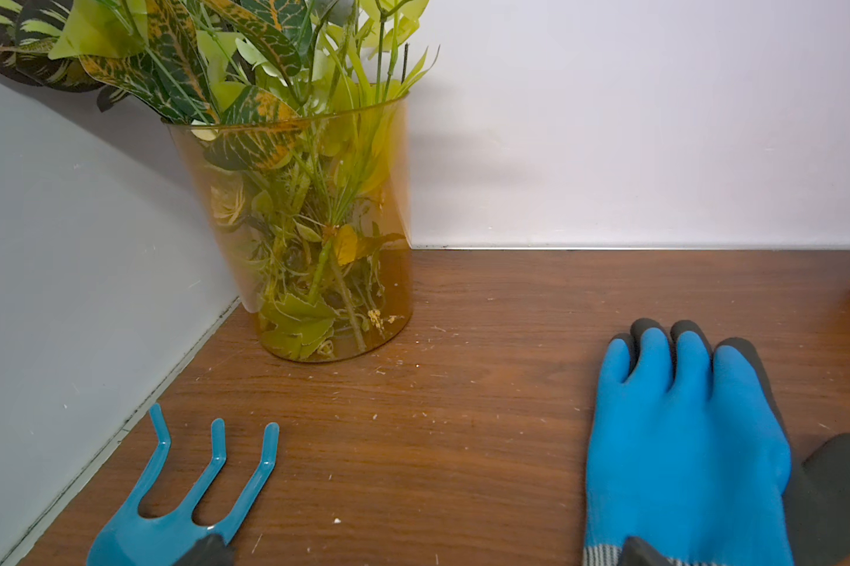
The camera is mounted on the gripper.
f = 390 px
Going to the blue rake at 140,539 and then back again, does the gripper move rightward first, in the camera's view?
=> no
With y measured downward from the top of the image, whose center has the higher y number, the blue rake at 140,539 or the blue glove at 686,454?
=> the blue rake
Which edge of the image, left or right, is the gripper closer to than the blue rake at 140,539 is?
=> right
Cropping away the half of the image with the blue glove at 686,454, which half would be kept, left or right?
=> left
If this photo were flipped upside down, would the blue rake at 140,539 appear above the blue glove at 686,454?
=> yes
